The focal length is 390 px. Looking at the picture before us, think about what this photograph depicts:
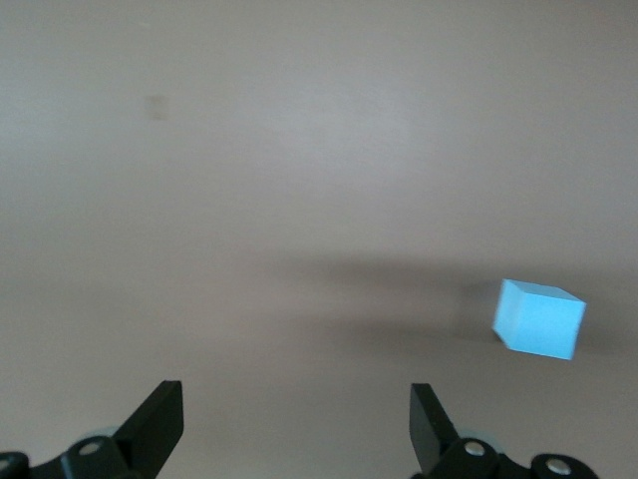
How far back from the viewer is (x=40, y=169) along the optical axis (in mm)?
478

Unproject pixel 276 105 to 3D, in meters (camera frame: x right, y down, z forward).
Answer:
(-0.050, -0.153, 0.427)

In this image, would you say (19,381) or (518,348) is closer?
(518,348)

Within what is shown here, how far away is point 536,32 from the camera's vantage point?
1.252 feet

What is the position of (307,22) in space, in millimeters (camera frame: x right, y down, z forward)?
(-16, -236, 409)

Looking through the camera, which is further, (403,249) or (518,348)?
(403,249)

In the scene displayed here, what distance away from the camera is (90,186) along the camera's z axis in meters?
0.473

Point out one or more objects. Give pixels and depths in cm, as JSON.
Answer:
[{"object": "blue block", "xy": [539, 319], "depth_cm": 36.7}]

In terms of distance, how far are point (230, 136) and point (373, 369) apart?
0.320 m

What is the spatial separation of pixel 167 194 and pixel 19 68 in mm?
233

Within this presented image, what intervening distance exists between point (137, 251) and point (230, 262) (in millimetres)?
122

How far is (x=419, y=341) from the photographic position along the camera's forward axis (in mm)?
449

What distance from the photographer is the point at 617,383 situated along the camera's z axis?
42.7 centimetres

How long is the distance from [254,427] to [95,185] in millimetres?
364

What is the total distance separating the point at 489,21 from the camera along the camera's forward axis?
1.265ft

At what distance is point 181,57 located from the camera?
0.432m

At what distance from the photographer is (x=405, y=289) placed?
441 millimetres

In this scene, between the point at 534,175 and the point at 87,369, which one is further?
the point at 87,369
